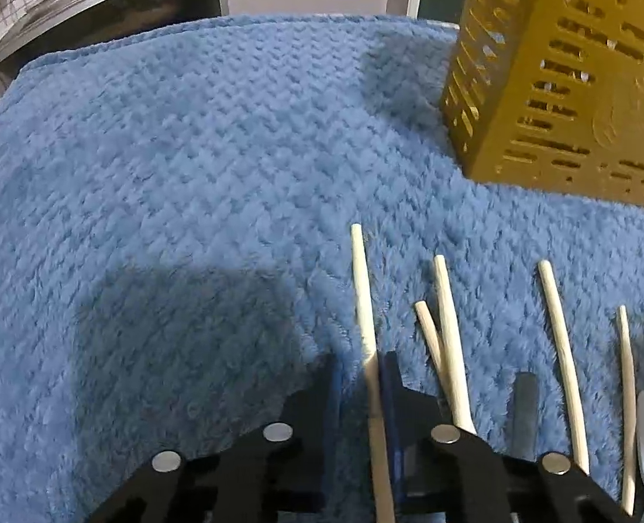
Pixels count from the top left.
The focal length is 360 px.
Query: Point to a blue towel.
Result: (x=138, y=208)
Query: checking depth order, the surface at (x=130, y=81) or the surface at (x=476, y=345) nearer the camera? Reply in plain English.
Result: The surface at (x=476, y=345) is in front.
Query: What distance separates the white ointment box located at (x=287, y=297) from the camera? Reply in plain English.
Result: This image doesn't seem to have a white ointment box in it.
